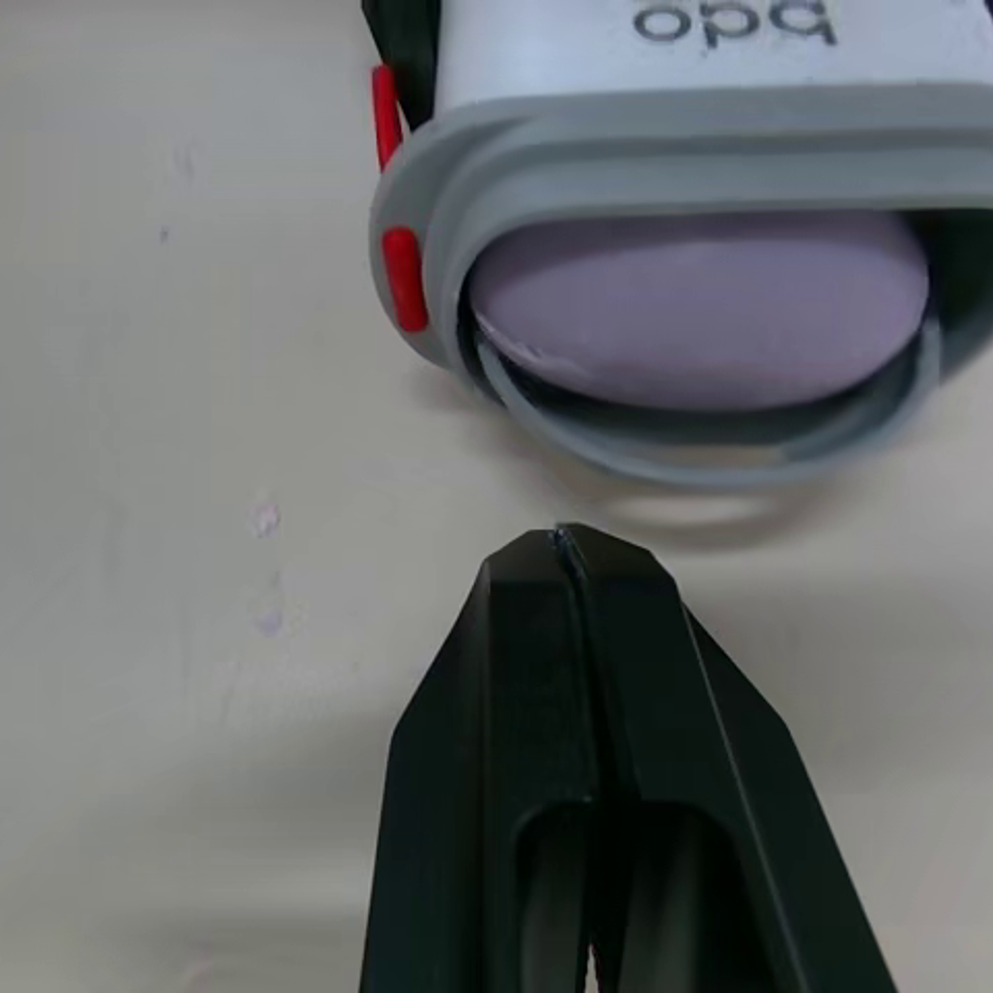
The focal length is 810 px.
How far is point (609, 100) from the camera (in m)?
0.080
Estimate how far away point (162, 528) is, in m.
0.114
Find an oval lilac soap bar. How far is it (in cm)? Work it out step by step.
Pixel: (720, 311)
Edges: (479, 320), (926, 307)
Span in the image = sqrt((926 - 479)^2 + (320 - 307)^2) = 447 px
Real span ≈ 4.9 cm
Depth = focal length * real span / span in the image = 810 * 4.9 / 447 = 8.9 cm
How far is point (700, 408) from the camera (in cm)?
9.4
